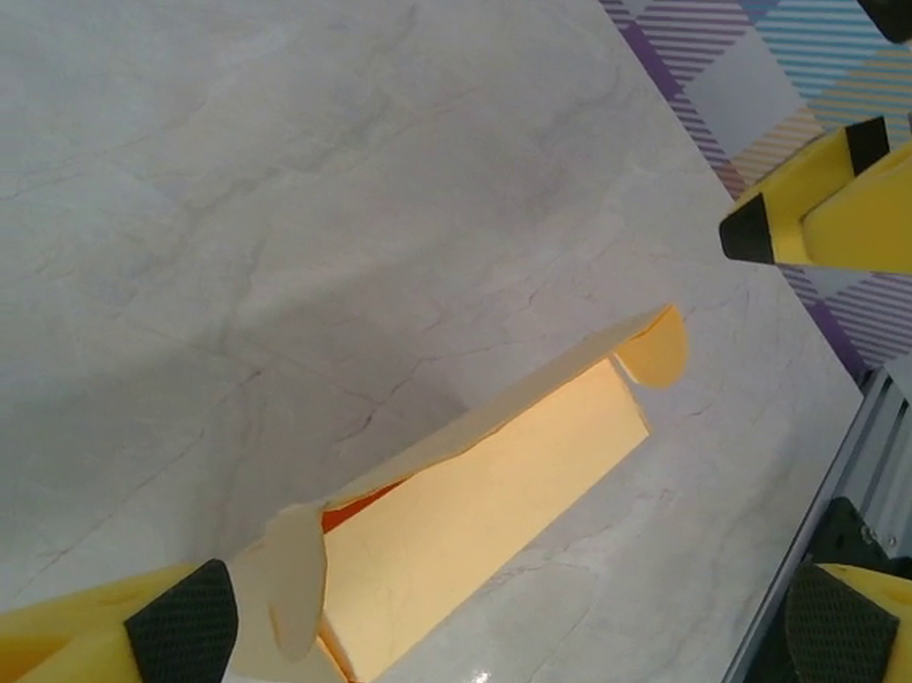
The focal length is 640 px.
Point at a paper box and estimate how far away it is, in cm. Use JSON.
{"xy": [347, 578], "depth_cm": 15.9}
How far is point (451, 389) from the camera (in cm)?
33.1
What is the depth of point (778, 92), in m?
0.60
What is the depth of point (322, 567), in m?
0.13
